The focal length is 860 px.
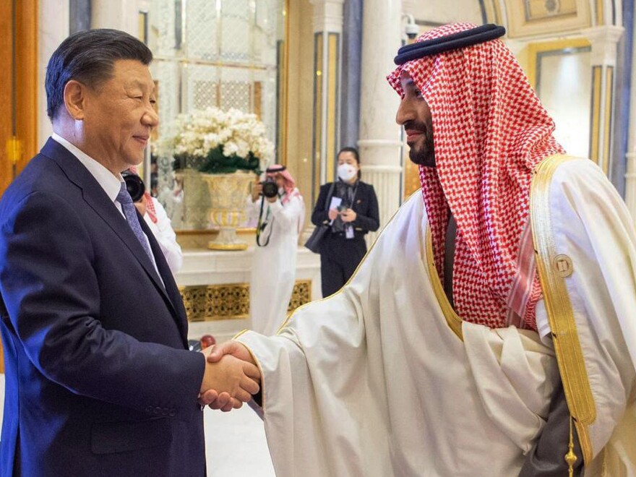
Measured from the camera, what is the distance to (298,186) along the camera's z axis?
7938mm

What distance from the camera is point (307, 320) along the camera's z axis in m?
2.37

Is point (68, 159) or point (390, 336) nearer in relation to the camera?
point (68, 159)

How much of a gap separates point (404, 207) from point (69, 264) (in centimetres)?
112

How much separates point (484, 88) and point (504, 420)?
863mm

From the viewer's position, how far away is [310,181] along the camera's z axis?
781 cm

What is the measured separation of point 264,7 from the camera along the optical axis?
7.73 m

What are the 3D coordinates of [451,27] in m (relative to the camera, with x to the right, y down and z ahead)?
(0.37, -0.58, 2.34)

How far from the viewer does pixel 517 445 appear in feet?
6.90

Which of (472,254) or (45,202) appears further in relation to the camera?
(472,254)

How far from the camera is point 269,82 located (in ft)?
25.7

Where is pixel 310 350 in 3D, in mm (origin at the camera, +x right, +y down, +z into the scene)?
(-20, 300, 2301)

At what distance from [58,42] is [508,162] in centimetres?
412

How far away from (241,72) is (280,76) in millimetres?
379

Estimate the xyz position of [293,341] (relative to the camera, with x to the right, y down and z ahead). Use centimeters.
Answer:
(-7, 28, 233)

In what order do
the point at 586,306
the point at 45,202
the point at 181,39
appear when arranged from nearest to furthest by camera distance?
the point at 45,202 < the point at 586,306 < the point at 181,39

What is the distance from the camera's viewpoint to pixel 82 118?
6.16ft

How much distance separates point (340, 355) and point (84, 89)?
38.2 inches

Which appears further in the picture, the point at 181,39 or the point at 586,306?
the point at 181,39

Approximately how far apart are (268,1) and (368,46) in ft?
3.52

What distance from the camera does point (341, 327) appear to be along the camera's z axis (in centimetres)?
234

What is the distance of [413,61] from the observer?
2330mm

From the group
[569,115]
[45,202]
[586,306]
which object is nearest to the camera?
[45,202]
